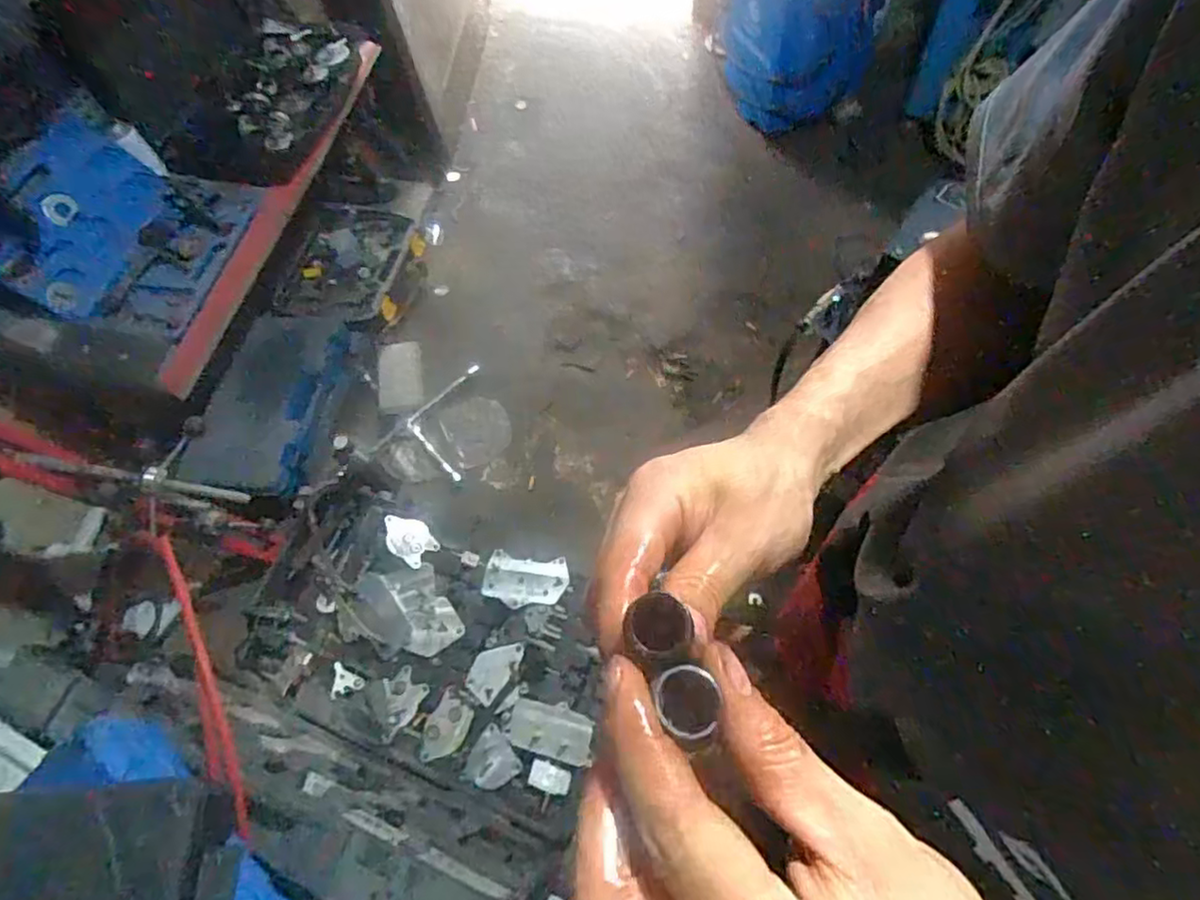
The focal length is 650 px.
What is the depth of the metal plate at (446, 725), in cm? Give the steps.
Edges: (463, 695), (424, 763)
Actual size: about 14.4 cm
Apparent size = sqrt((463 - 424)^2 + (763 - 695)^2) = 78 px
Distance from the camera = focal length * actual size / apparent size = 650 * 14.4 / 78 = 120.0 cm
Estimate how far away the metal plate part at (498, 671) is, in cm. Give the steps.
Edges: (520, 642), (479, 704)
Actual size: about 14.2 cm
Apparent size = sqrt((520 - 479)^2 + (704 - 642)^2) = 74 px
Distance from the camera = focal length * actual size / apparent size = 650 * 14.2 / 74 = 124.7 cm
